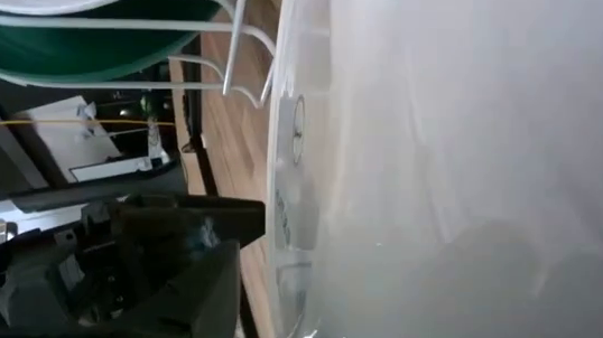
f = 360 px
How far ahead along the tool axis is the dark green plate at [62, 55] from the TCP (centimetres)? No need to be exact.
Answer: 17
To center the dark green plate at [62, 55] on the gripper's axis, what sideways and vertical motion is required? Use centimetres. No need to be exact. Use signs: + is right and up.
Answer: -15, 6
